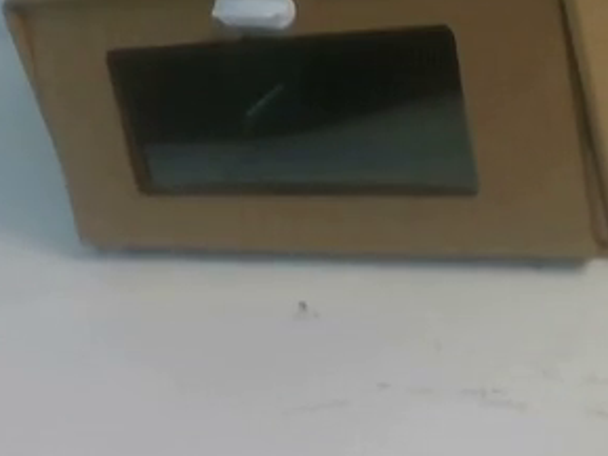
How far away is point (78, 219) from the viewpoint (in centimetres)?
64.6

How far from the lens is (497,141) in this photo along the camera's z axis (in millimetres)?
509

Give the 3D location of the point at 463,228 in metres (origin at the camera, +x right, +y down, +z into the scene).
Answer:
(0.068, 0.000, 0.539)

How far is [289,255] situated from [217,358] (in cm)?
8.1

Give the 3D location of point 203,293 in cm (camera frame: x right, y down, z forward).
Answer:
(-4.7, 3.0, 59.6)

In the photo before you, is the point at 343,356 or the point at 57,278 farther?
the point at 57,278

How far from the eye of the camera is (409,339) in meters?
0.513

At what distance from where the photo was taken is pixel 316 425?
478 mm

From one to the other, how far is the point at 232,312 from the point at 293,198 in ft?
0.190

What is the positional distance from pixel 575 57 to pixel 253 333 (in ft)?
0.593

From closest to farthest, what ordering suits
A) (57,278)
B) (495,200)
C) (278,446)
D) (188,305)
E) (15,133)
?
1. (278,446)
2. (495,200)
3. (188,305)
4. (57,278)
5. (15,133)

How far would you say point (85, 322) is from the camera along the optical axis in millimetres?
601

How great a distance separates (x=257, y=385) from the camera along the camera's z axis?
513 mm

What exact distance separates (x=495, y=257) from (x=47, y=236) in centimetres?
27.1

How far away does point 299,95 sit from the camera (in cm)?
54.8

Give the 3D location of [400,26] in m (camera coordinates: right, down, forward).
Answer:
(0.039, -0.081, 0.501)

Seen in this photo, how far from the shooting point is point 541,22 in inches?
18.66

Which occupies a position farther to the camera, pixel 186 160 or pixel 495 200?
pixel 186 160

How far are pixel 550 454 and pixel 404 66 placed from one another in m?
0.171

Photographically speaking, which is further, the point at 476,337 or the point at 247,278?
the point at 247,278

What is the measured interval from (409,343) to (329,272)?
0.260ft

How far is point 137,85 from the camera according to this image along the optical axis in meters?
0.588

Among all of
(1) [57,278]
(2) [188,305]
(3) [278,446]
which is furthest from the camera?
(1) [57,278]
